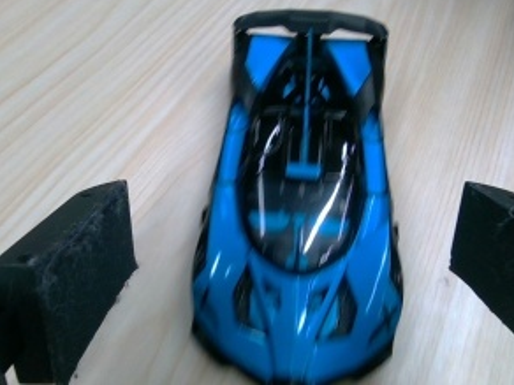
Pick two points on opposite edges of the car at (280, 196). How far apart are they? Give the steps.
Actual size ≈ 6.3 cm
Opposite edges: (212, 196), (389, 196)
Size in the image = 389 − 212 = 177 px
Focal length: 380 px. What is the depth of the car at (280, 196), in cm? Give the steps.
Depth = focal length × actual size / size in the image = 380 × 6.3 / 177 = 13.5 cm
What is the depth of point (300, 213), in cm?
13.2
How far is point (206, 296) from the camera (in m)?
0.12
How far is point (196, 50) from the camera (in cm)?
21.2
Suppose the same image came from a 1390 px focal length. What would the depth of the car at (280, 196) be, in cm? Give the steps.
Depth = focal length × actual size / size in the image = 1390 × 6.3 / 177 = 49.5 cm
